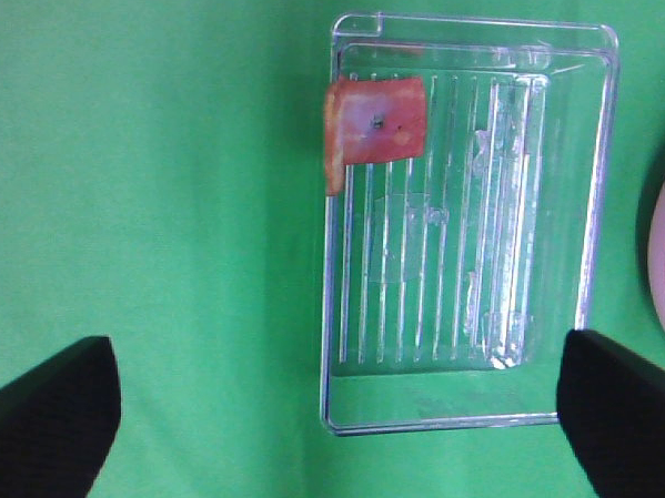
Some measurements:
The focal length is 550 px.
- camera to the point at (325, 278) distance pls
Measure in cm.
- 29.4 centimetres
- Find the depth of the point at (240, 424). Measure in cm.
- 31.4 centimetres
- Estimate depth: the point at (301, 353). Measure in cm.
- 31.1 centimetres
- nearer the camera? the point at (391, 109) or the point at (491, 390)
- The point at (391, 109)
